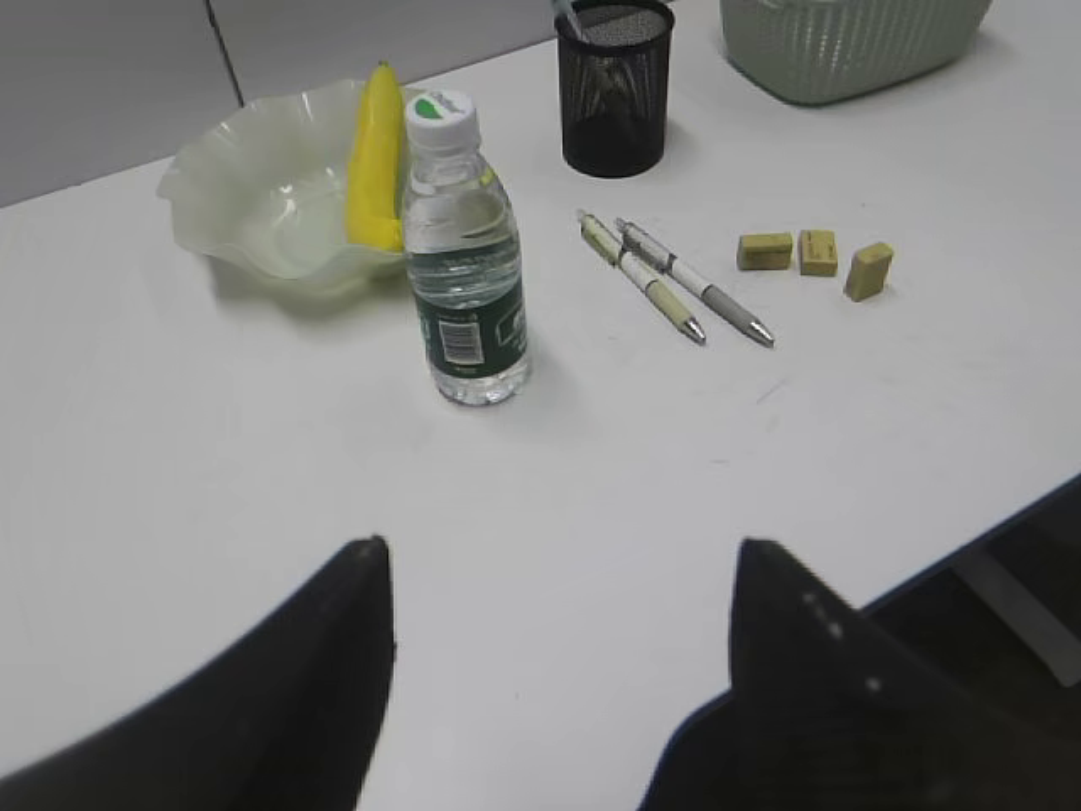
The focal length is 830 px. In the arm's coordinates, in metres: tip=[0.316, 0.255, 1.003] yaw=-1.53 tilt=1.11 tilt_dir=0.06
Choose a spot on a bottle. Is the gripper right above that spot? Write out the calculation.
Bottle: pixel (460, 232)
Spot straight below the gripper: below the image
Gap right in the image: about -0.047 m
Gap up in the image: about 0.254 m
Image right, in the arm's axes = (cos(yaw), sin(yaw)) = (cos(-1.53), sin(-1.53)) = (0.041, -0.999)
Image up, in the arm's axes = (-sin(yaw), cos(yaw)) = (0.999, 0.041)
Move = gap right * image right + gap up * image up = -0.047 * (0.041, -0.999) + 0.254 * (0.999, 0.041) = (0.252, 0.057) m
Target = tip + move = (0.316, 0.255) + (0.252, 0.057) = (0.568, 0.312) m
Length of the move = sqrt(0.252^2 + 0.057^2) = 0.258 m
Lined up (within 0.02 m)? 0.258 >= 0.02, so no
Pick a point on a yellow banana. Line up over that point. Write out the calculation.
Yellow banana: pixel (374, 223)
Spot straight below the gripper: below the image
Gap right in the image: about -0.118 m
Gap up in the image: about 0.366 m
Image right, in the arm's axes = (cos(yaw), sin(yaw)) = (cos(-1.53), sin(-1.53)) = (0.041, -0.999)
Image up, in the arm's axes = (-sin(yaw), cos(yaw)) = (0.999, 0.041)
Move = gap right * image right + gap up * image up = -0.118 * (0.041, -0.999) + 0.366 * (0.999, 0.041) = (0.361, 0.133) m
Target = tip + move = (0.316, 0.255) + (0.361, 0.133) = (0.677, 0.388) m
Length of the move = sqrt(0.361^2 + 0.133^2) = 0.385 m
Lined up already (within 0.02 m)? 0.385 >= 0.02, so no
